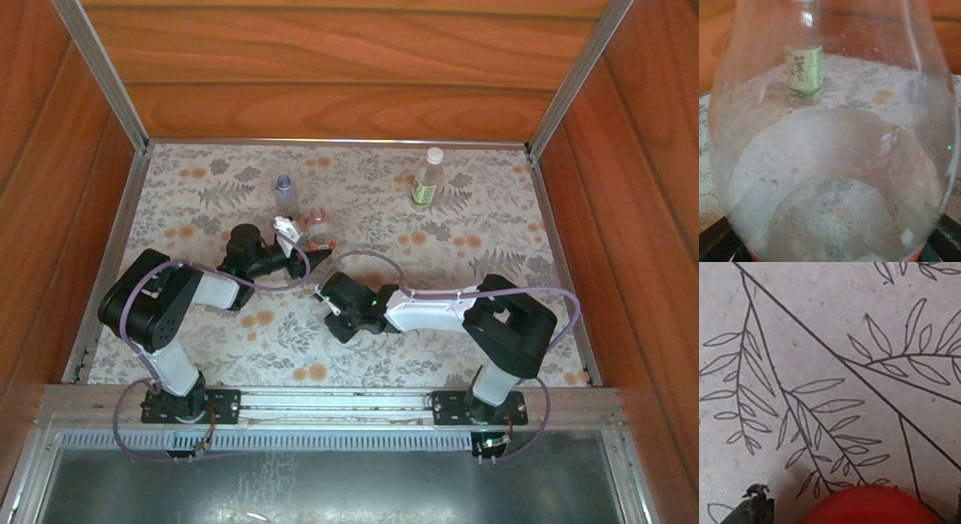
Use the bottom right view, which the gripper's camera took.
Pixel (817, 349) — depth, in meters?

Approx. 0.099 meters

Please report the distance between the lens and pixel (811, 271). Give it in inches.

Approx. 3.8 inches

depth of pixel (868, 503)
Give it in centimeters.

Approx. 9.3 centimeters

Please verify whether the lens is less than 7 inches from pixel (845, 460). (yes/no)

Yes

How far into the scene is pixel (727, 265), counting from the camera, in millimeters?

Approx. 99 millimeters

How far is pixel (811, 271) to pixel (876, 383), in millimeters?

Approx. 24 millimeters

